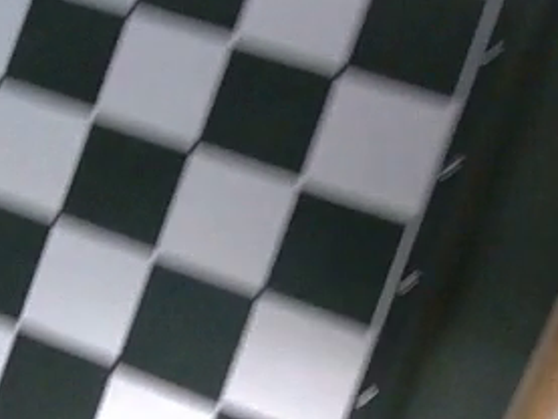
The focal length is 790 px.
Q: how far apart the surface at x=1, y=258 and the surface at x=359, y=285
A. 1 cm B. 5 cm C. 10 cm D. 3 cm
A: C
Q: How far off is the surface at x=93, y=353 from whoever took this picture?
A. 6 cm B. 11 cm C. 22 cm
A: C
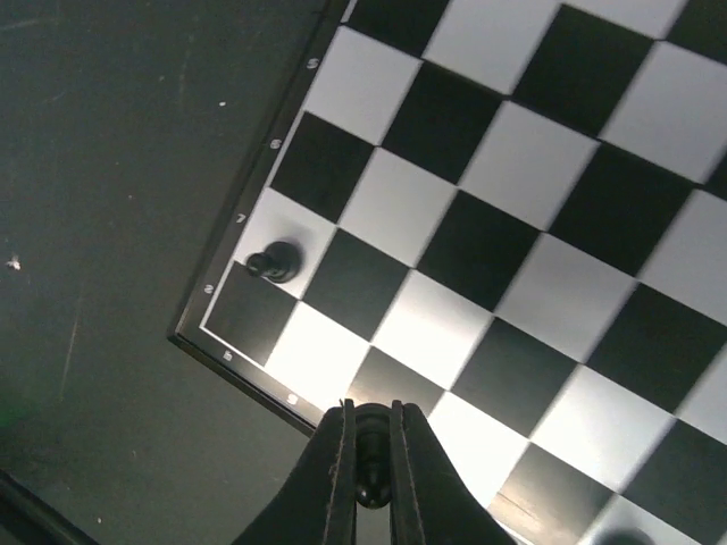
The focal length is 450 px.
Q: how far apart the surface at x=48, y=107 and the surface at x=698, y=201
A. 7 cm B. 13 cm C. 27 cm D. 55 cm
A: C
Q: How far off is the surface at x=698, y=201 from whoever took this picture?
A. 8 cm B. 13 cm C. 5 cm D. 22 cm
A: B
